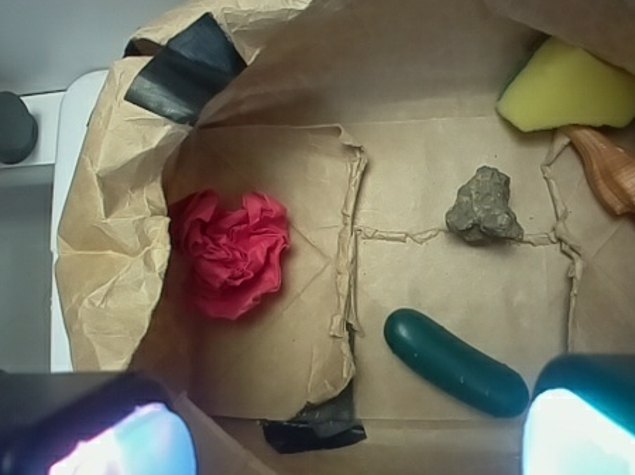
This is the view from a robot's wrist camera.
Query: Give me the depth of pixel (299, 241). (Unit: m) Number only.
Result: 0.234
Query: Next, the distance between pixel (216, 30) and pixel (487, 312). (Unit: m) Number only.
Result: 0.169
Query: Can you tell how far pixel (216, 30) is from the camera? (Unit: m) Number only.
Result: 0.150
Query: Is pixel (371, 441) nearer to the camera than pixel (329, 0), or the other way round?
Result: pixel (329, 0)
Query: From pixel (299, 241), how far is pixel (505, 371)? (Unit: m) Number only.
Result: 0.114
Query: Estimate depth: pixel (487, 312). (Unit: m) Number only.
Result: 0.220
